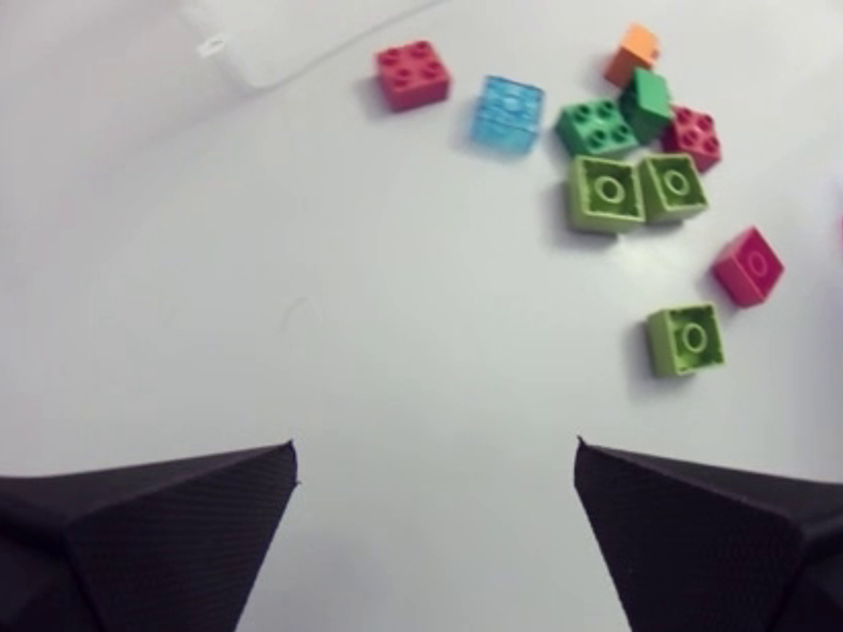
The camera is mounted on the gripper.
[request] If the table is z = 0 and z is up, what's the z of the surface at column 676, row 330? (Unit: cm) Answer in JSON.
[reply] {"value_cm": 1.5}
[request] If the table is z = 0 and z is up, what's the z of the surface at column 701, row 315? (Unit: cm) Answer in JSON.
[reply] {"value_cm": 1.6}
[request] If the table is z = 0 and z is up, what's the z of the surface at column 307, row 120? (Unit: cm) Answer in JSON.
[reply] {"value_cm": 0.0}
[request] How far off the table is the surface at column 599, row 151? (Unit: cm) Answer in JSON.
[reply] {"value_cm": 1.8}
